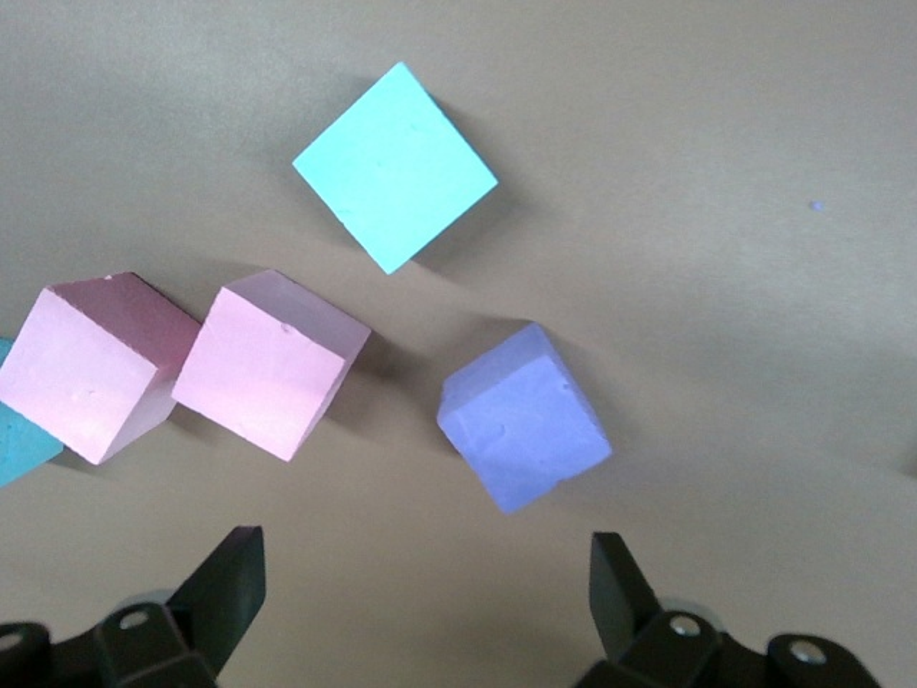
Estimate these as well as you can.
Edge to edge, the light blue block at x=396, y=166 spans 6 centimetres.
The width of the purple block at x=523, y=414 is 6 centimetres.
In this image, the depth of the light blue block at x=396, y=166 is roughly 22 centimetres.
